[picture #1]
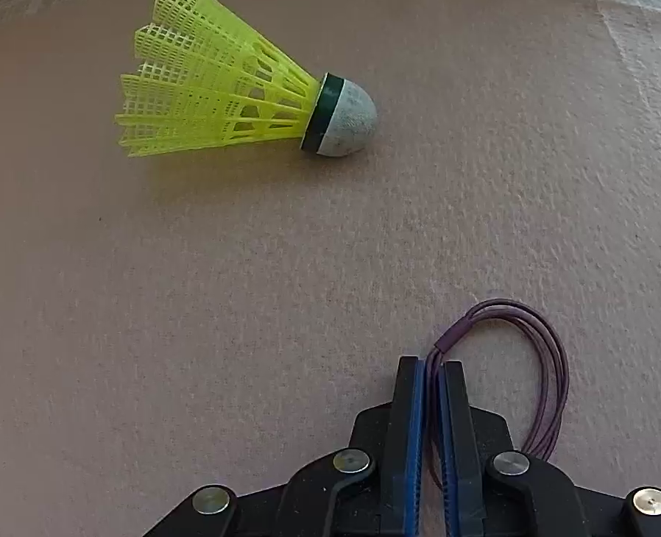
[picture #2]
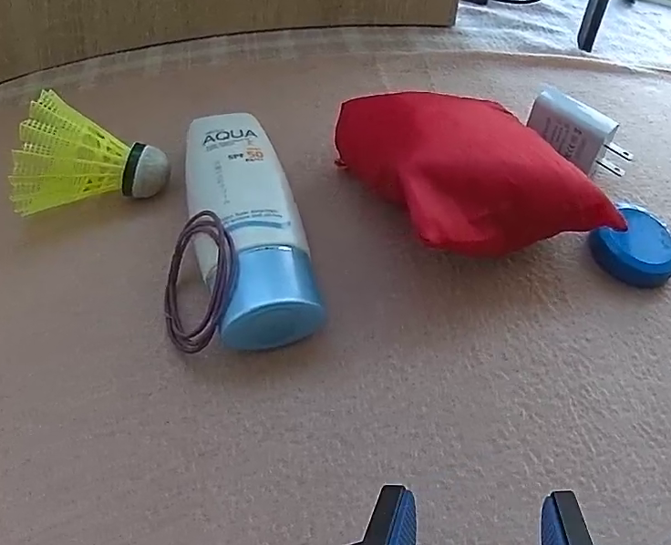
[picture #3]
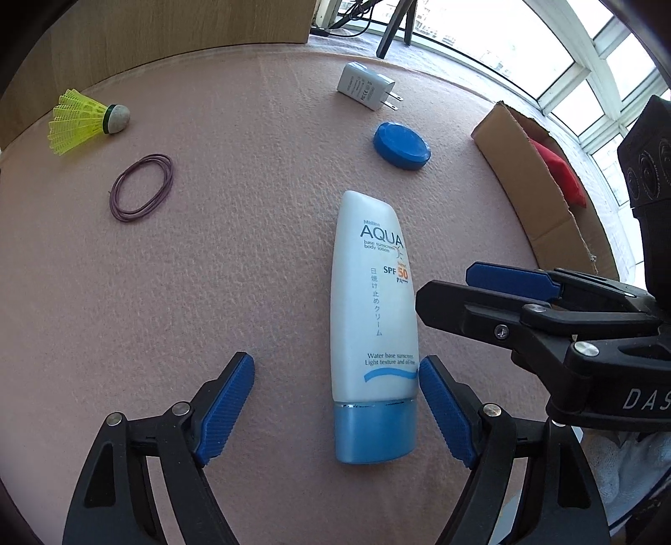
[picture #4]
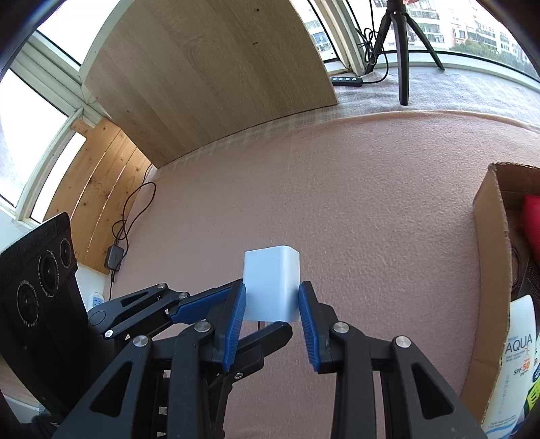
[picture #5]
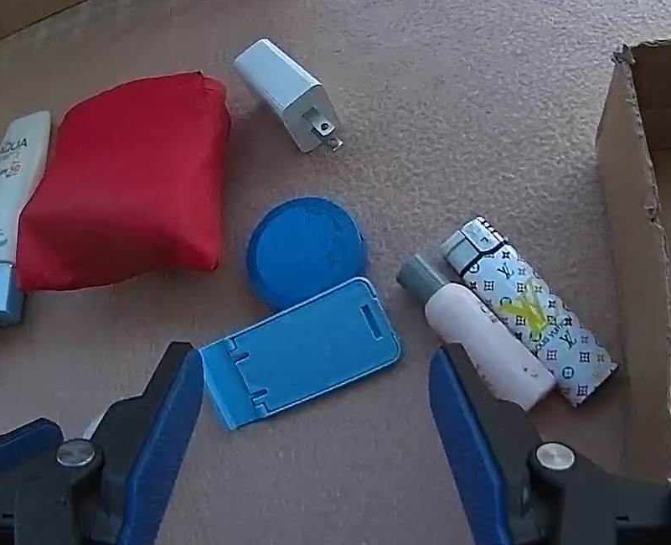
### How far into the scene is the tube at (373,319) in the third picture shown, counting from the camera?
11.1cm

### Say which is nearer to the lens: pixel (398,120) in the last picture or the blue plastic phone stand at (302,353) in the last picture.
the blue plastic phone stand at (302,353) in the last picture

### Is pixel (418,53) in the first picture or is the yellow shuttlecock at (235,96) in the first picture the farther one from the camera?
pixel (418,53) in the first picture

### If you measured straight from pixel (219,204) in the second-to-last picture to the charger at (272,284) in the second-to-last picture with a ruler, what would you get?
24.1cm

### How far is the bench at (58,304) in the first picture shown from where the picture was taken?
13.9cm

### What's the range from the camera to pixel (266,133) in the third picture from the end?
16.3cm

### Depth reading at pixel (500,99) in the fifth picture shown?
22.0cm

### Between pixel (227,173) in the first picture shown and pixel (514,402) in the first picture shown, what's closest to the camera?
pixel (514,402) in the first picture shown

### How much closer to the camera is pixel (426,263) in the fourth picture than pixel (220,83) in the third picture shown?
2.4cm

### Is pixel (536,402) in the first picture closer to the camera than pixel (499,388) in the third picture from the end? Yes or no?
yes

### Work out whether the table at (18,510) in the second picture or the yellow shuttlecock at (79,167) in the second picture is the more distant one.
the yellow shuttlecock

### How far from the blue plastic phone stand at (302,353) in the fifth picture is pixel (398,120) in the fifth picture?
11.5cm

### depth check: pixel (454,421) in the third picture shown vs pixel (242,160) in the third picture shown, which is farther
pixel (242,160) in the third picture shown

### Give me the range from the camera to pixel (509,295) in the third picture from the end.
7.9cm

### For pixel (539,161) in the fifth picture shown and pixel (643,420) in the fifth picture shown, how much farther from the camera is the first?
6.8cm

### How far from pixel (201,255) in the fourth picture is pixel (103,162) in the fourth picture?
52.5cm

